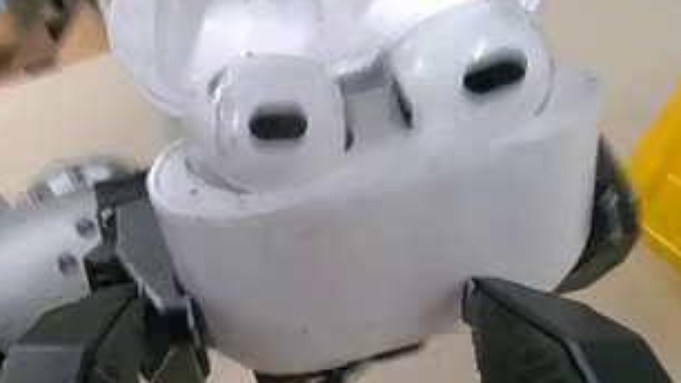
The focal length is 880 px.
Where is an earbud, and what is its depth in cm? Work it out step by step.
Pixel: (268, 128)
Opposite edges: (185, 122), (343, 122)
Size in the image = 343 - 185 = 158 px
True size ≈ 1.9 cm
Distance from the camera = focal length · true size / size in the image = 880 · 1.9 / 158 = 10.6 cm
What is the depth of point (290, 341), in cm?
11.7
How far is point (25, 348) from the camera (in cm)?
8.2
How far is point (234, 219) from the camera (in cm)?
10.6
